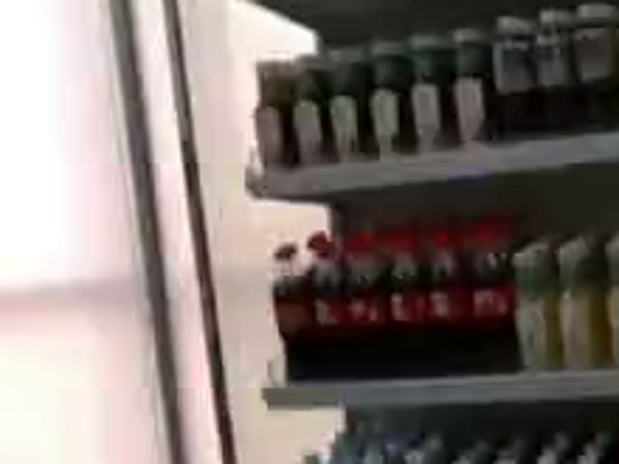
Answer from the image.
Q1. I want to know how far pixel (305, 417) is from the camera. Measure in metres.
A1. 2.343 m

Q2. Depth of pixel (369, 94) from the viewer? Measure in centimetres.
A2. 159.6 cm

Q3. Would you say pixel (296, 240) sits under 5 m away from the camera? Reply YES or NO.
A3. YES

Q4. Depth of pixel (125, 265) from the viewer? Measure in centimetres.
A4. 258.4 cm

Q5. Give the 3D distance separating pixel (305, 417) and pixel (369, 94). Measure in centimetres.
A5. 101.9 cm

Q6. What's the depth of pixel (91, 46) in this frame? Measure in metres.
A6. 2.608 m

